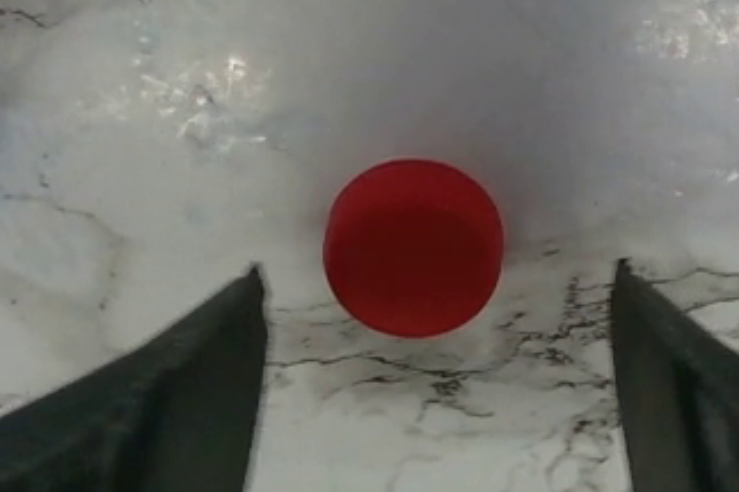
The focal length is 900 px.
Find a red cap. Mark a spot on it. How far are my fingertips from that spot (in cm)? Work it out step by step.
Where the fingertips would meet: pixel (438, 297), depth ≈ 14.9 cm
Red cap: pixel (415, 232), depth ≈ 15.3 cm
Ahead = object depth − fingertip depth = 15.3 − 14.9 = 0.4 cm
Right of the fingertips ≈ -0.4 cm
Down from the fingertips ≈ -1.1 cm
Straight-line distance = √(ahead² + right² + down²) = √(0.4² + (-0.4)² + (-1.1)²) = 1.2 cm
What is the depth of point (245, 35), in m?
0.150
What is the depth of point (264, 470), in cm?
19.5
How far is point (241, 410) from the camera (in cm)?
12.7
